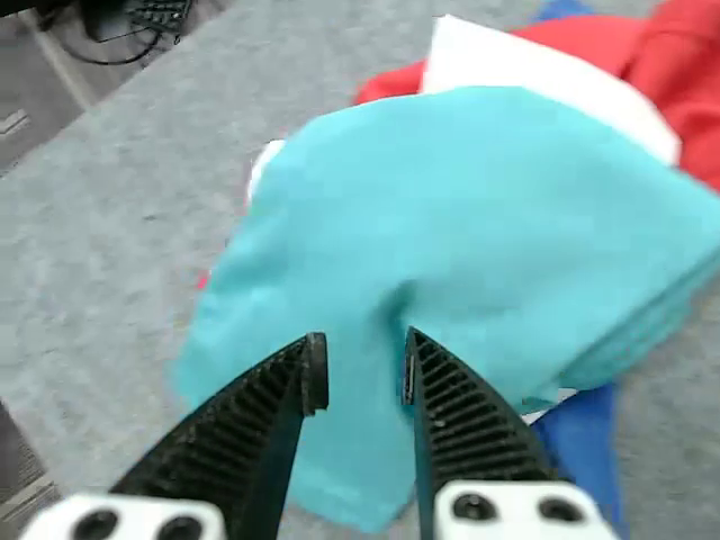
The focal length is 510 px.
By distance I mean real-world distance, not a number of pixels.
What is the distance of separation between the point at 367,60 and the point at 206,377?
179mm

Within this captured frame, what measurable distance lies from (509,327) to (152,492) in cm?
15.6

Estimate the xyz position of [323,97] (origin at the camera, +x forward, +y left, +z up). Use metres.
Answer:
(0.269, 0.012, 0.088)

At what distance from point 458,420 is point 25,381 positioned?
0.27m

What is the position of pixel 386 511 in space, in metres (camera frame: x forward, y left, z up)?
(0.242, -0.019, -0.116)

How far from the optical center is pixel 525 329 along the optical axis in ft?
0.66

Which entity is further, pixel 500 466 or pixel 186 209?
pixel 186 209

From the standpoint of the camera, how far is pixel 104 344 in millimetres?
273

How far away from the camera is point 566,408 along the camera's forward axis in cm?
23.4

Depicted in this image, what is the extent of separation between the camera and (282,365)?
0.376 ft

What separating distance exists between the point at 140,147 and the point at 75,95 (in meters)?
0.98

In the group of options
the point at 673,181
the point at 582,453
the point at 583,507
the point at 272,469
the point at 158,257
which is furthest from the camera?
the point at 158,257

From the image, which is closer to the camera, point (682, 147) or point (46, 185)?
point (682, 147)

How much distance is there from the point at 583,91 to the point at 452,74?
0.197ft

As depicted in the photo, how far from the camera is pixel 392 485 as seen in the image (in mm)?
240

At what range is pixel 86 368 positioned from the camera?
27.3cm

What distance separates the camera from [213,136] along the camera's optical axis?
10.81 inches

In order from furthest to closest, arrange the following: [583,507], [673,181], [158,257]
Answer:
[158,257] > [673,181] > [583,507]

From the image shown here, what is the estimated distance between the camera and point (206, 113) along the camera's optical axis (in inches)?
10.86

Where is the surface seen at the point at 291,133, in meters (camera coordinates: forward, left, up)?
(0.270, 0.029, 0.069)

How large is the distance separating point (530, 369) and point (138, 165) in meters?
0.22

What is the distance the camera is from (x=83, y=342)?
0.900 ft

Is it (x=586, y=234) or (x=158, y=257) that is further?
(x=158, y=257)
